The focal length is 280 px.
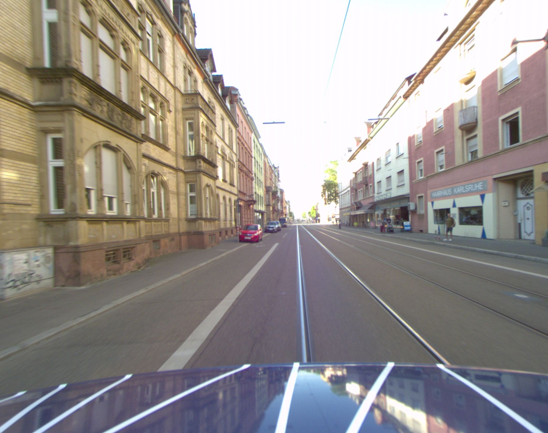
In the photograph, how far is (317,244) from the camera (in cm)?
1830

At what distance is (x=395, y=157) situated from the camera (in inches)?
1207

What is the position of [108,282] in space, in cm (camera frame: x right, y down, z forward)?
(-470, 190, 843)

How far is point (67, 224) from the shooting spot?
745cm

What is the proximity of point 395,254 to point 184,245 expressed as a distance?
11.4m

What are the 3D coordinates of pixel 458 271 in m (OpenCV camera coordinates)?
(5.59, 1.66, 7.93)

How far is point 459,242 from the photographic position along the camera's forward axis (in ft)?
51.3

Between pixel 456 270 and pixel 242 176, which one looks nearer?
pixel 456 270

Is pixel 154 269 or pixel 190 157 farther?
pixel 190 157

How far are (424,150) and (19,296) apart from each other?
2655 cm

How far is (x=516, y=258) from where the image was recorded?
9809mm

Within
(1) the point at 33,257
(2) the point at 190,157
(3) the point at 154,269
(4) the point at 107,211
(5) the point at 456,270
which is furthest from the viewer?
(2) the point at 190,157

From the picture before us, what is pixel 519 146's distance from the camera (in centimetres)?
1288

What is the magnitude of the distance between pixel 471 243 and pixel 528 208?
3194mm

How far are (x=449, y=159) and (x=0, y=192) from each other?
22979 mm

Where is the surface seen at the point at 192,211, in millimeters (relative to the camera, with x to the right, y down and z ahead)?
(-4813, -271, 17231)

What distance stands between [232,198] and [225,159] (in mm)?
4288

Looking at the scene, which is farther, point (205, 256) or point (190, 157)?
point (190, 157)

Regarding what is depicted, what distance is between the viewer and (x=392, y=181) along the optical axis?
31.6 meters

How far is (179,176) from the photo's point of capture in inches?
638

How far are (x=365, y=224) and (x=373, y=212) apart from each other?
3526 millimetres

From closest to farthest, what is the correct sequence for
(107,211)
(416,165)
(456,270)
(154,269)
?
(456,270), (107,211), (154,269), (416,165)

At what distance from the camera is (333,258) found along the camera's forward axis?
11703 mm
